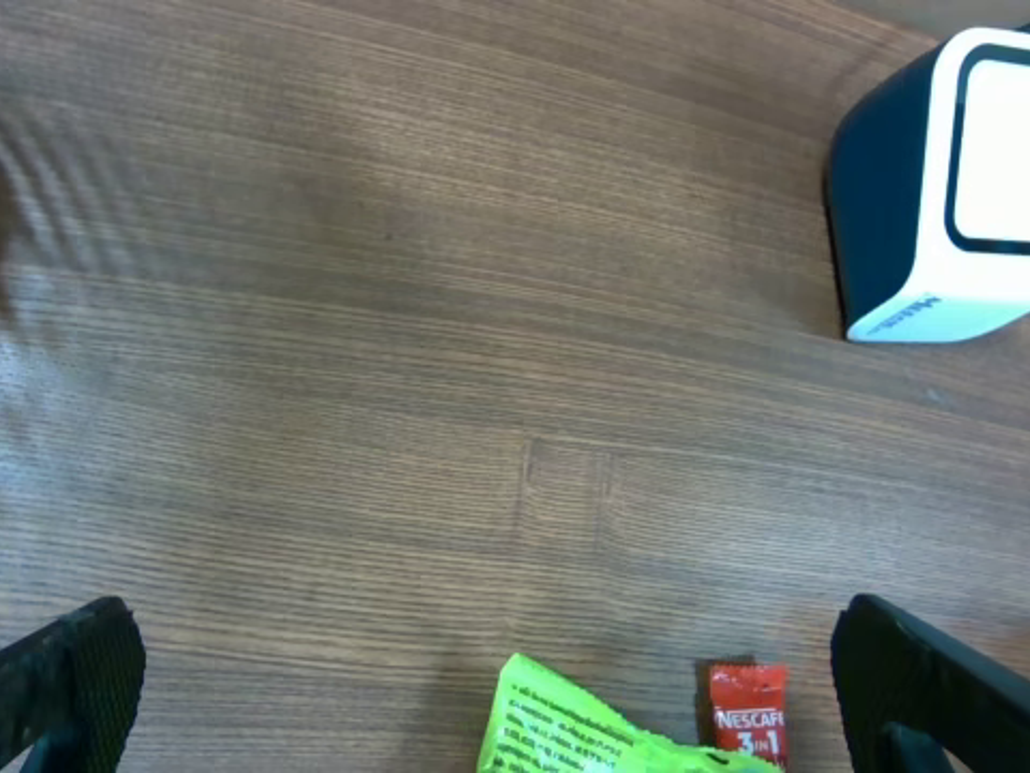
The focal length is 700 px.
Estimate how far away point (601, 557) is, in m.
0.29
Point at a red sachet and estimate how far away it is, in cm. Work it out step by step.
Position in the image: (743, 688)
Endpoints: (715, 716), (784, 716)
Apparent span = 784 - 715 = 69 px
Physical span ~ 3.0 cm
Depth = focal length * physical span / apparent span = 700 * 3.0 / 69 = 30.4 cm
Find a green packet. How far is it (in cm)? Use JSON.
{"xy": [558, 733], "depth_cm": 24.6}
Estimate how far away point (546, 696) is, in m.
0.25
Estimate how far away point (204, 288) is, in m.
0.28
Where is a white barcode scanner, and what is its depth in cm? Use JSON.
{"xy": [958, 157], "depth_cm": 29.0}
